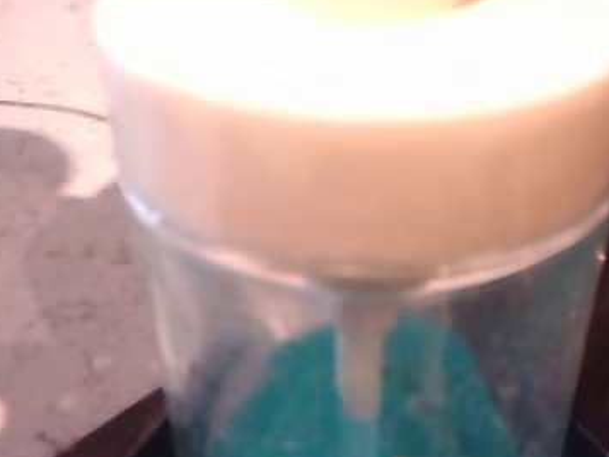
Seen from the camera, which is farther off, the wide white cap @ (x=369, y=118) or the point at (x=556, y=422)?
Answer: Seen from the camera, of the wide white cap @ (x=369, y=118) and the point at (x=556, y=422) the further one is the point at (x=556, y=422).
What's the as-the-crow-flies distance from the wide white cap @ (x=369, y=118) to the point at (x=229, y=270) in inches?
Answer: distance from the wide white cap @ (x=369, y=118) to the point at (x=229, y=270) is roughly 0.9 inches
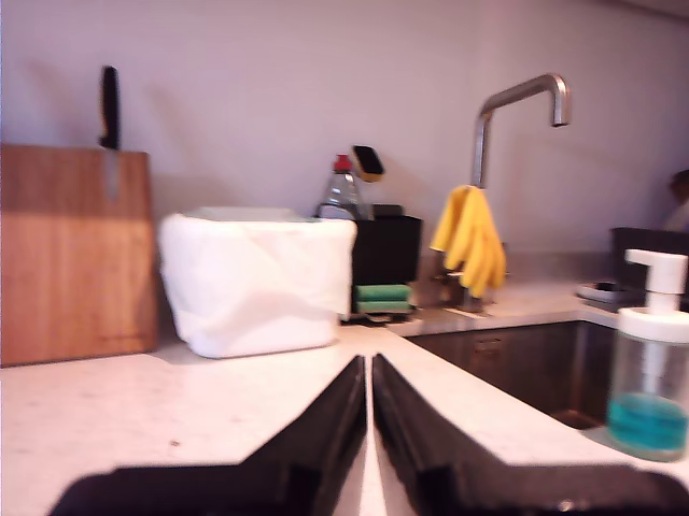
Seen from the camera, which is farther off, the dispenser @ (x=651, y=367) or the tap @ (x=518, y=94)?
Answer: Seen from the camera, of the dispenser @ (x=651, y=367) and the tap @ (x=518, y=94) the further one is the tap.
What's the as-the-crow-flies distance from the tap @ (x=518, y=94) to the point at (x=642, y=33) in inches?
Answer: distance from the tap @ (x=518, y=94) to the point at (x=642, y=33) is roughly 23.7 inches
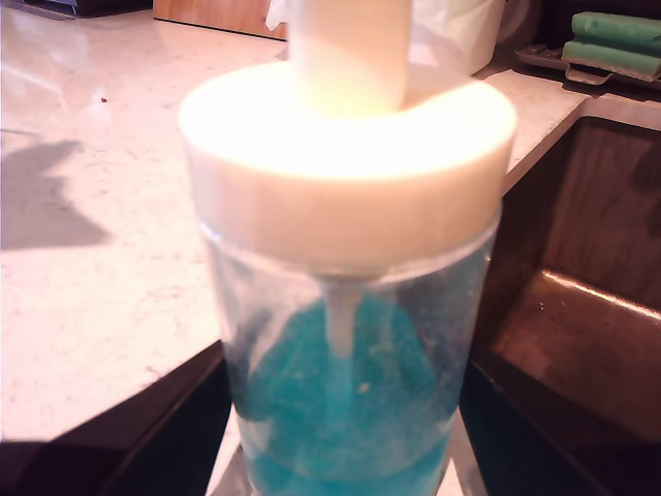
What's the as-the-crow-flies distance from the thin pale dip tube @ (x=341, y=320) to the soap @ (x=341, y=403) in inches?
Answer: distance from the thin pale dip tube @ (x=341, y=320) to the soap @ (x=341, y=403) is roughly 0.8 inches
